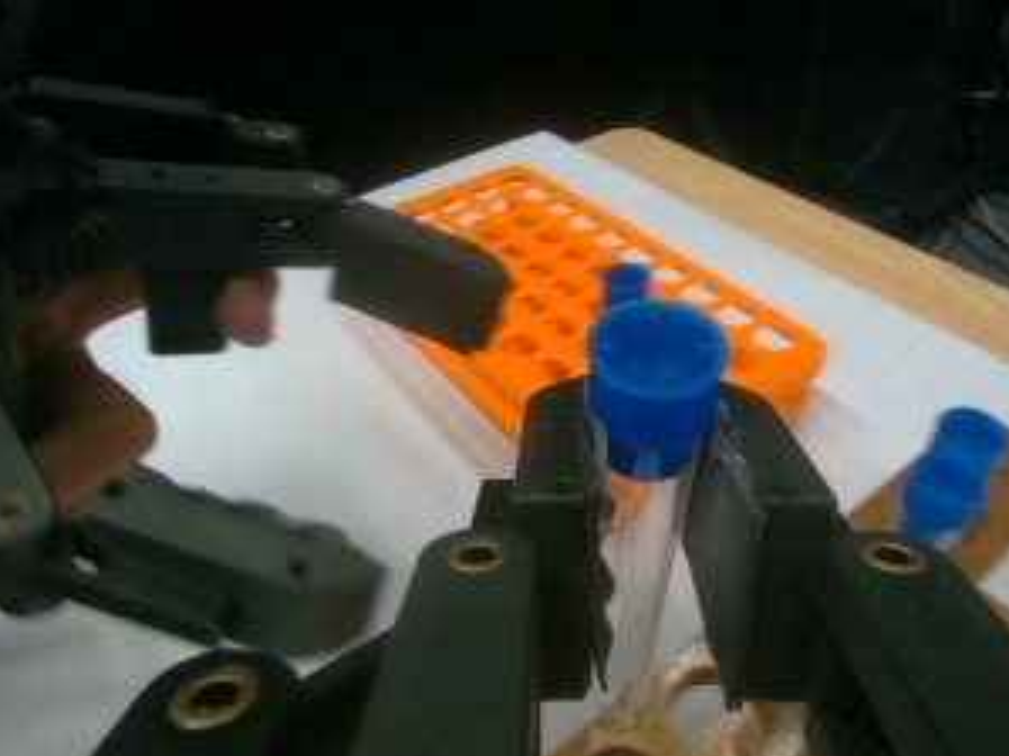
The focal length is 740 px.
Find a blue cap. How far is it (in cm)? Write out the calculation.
Position in the image: (656, 345)
Opposite edges: (658, 302), (658, 477)
Size in the image = 477 - 302 = 175 px
Real size ~ 1.9 cm
Distance from the camera = focal length * real size / size in the image = 740 * 1.9 / 175 = 8.0 cm
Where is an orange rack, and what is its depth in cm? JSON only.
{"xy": [551, 234], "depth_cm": 39.9}
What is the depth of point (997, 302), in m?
0.451
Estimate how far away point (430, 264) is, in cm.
16.6
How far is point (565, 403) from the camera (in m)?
0.086
